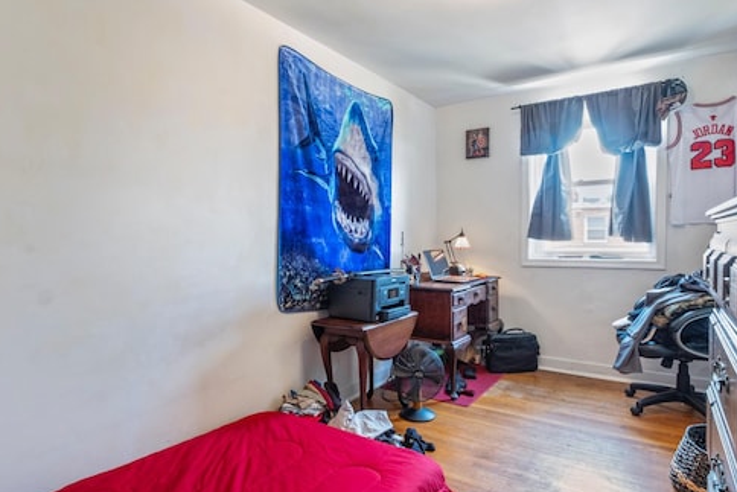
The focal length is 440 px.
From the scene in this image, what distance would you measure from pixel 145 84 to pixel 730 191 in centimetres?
382

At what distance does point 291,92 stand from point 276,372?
65.4 inches

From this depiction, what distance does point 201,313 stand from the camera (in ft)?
6.98

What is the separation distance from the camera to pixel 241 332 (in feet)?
7.71

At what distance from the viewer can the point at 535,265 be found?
3.95 metres

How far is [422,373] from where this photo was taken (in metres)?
2.92

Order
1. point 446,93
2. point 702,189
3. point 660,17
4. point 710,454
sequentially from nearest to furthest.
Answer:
1. point 710,454
2. point 660,17
3. point 702,189
4. point 446,93

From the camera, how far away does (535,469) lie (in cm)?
233

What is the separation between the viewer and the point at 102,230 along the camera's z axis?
5.63 ft

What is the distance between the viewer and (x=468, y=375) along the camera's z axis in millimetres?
3659

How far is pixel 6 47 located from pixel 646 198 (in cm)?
400

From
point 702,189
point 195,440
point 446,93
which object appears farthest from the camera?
point 446,93

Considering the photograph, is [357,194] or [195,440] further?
[357,194]

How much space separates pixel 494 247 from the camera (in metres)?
4.15

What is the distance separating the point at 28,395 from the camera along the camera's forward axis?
5.02ft

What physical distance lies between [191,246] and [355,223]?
4.32ft

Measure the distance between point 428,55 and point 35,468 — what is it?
121 inches

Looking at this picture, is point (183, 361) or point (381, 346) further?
point (381, 346)

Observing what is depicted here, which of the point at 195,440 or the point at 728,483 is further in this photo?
the point at 195,440

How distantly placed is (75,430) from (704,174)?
13.4ft

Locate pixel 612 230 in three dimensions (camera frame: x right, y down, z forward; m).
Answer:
(1.99, -0.14, 3.65)

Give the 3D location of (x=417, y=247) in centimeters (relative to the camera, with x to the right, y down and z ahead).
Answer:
(45, 0, 409)

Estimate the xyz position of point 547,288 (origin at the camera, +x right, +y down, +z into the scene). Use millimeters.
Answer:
(1553, 359, 3915)
